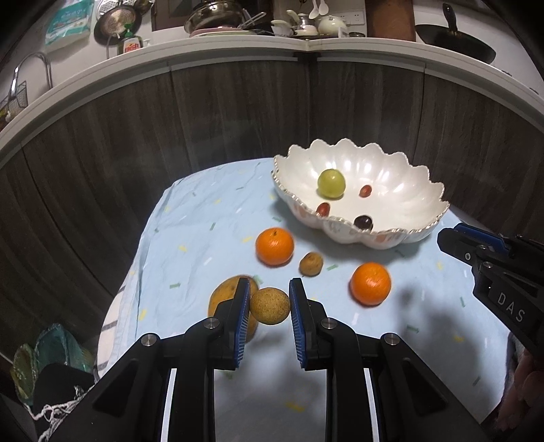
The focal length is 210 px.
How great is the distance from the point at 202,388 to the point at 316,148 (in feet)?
1.354

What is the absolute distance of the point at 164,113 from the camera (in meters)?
0.377

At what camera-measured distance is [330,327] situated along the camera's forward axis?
71mm

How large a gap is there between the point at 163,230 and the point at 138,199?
224 millimetres

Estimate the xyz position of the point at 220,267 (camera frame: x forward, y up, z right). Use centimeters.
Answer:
(24.9, -4.5, -6.0)

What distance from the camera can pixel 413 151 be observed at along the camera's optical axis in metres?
0.423

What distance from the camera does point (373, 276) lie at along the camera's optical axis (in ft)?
0.613

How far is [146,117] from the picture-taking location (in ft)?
1.164

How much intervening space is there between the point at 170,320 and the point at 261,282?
0.112m

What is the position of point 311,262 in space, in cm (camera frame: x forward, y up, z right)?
(22.6, -3.6, 4.6)

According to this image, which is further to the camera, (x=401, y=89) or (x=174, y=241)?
(x=401, y=89)

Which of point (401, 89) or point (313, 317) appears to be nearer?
point (313, 317)

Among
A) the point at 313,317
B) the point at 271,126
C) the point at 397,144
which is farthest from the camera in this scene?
the point at 271,126

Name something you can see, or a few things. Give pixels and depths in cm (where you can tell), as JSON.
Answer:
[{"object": "big yellow-brown fruit", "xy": [222, 296]}, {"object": "small round tan fruit", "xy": [270, 305], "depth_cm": 10.4}]

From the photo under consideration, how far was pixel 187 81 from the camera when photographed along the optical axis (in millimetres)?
364

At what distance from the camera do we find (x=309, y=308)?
85mm

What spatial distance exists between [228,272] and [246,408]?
0.156m

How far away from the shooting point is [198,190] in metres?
0.394
